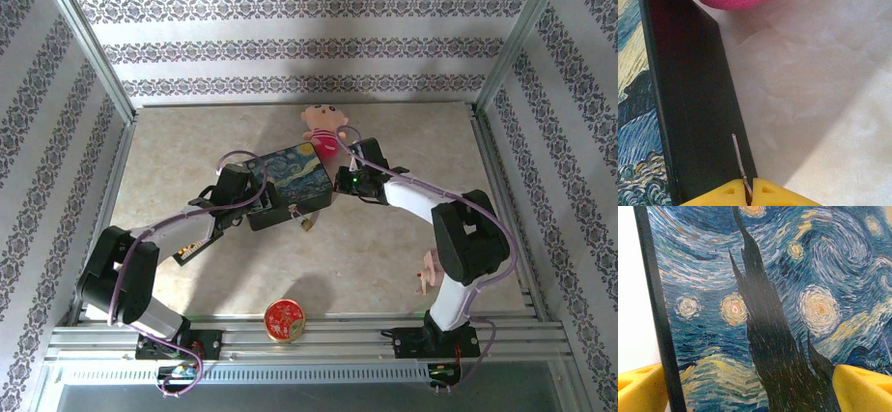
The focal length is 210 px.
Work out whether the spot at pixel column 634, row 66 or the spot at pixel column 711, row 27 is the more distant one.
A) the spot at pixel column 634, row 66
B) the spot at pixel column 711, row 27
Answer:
B
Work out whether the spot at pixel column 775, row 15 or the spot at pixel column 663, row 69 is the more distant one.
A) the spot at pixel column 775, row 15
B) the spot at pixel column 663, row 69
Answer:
A
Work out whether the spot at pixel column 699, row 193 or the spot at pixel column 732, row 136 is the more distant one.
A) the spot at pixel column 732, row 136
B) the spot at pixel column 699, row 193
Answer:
A
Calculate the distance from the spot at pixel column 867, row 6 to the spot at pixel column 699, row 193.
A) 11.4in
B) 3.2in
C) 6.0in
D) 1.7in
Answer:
C
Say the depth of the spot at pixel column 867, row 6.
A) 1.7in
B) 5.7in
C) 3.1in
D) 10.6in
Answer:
B
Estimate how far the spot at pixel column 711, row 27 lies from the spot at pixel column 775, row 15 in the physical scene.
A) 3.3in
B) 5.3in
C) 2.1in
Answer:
C
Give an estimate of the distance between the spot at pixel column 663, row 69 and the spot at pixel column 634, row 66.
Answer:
0.6in
